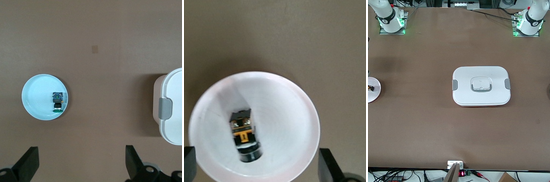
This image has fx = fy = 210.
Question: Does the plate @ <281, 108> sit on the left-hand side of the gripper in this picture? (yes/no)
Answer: no

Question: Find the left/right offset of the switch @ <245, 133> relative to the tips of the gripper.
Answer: About 25 mm to the left, I think.

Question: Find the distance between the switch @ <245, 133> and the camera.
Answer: I'd say 277 mm.

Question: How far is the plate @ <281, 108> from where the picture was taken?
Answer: I'd say 303 mm.

